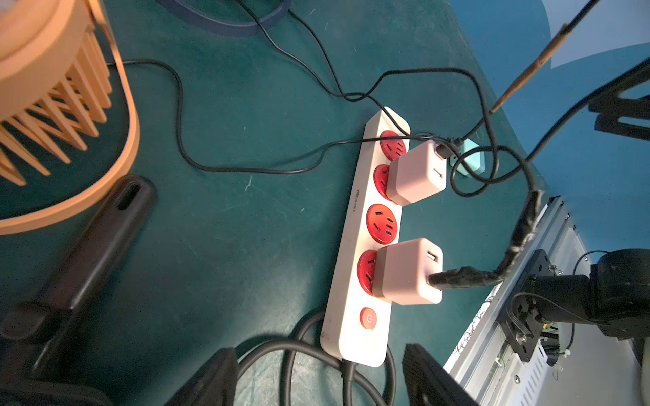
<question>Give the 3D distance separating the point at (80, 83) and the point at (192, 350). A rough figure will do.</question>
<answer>~6 inches</answer>
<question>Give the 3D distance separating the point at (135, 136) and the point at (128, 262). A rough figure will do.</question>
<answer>~3 inches</answer>
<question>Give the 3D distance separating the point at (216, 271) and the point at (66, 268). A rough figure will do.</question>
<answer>~3 inches</answer>
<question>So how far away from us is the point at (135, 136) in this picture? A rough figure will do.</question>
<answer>~6 inches</answer>
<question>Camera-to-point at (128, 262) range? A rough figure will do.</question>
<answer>~6 inches</answer>
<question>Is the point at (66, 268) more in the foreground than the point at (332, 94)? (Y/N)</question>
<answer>Y</answer>
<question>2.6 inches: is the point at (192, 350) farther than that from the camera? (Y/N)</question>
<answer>Y</answer>
